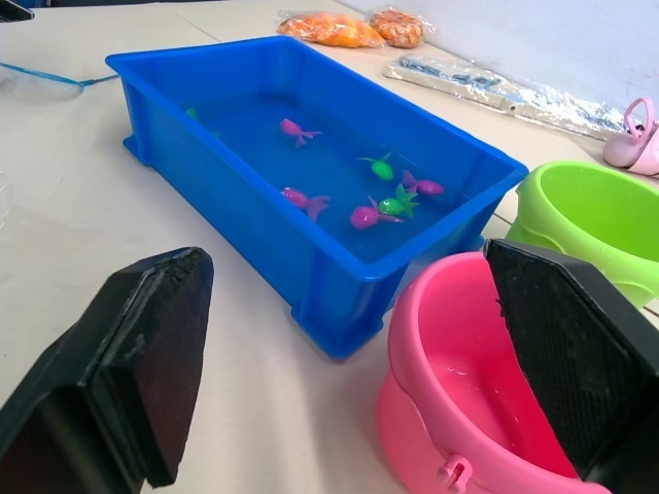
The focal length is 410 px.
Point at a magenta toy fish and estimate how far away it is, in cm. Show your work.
Location: (428, 187)
Opposite edges: (403, 179), (438, 193)
Apparent size = √((438 - 403)² + (193 - 179)²) = 38 px
Physical size ≈ 3.4 cm
Distance from the camera = focal length · physical size / apparent size = 410 · 3.4 / 38 = 36.7 cm
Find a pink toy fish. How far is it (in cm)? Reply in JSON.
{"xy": [291, 129], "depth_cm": 40.6}
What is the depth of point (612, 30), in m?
0.587
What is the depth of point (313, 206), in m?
0.327
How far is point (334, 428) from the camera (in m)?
0.213
